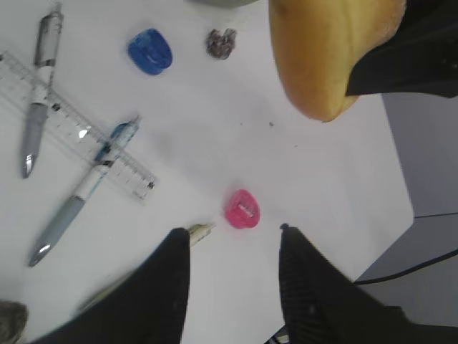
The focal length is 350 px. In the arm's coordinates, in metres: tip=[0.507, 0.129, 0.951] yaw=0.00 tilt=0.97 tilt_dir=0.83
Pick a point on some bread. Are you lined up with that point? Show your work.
Bread: pixel (322, 37)
Spot straight below the gripper: (45, 257)
Error right in the image ≈ 0.042 m
Error up in the image ≈ 0.100 m
Image right, in the arm's axes = (cos(yaw), sin(yaw)) = (cos(0.00), sin(0.00)) = (1.000, 0.000)
Image up, in the arm's axes = (-sin(yaw), cos(yaw)) = (0.000, 1.000)
Move = error right * image right + error up * image up = 0.042 * (1.000, 0.000) + 0.100 * (0.000, 1.000) = (0.042, 0.100) m
New position = tip + move = (0.507, 0.129) + (0.042, 0.100) = (0.549, 0.229) m
Length of the move = sqrt(0.042^2 + 0.100^2) = 0.108 m
Lined up (within 0.02 m)? 0.108 >= 0.02, so no
